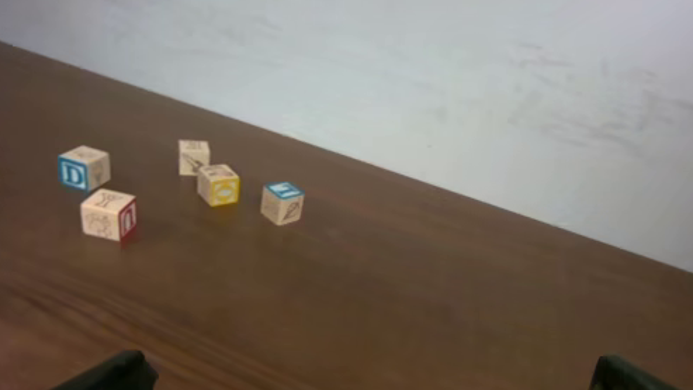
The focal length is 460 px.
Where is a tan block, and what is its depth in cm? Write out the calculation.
Position in the image: (108, 209)
Edges: (103, 236), (113, 192)
Span in pixels = √((113 - 103)² + (236 - 192)²) = 45 px
Actual span ≈ 3.7 cm
Distance = focal length × actual span / span in pixels = 460 × 3.7 / 45 = 37.8 cm
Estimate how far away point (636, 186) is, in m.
0.562
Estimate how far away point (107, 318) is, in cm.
31.0
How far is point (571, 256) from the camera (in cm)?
54.5
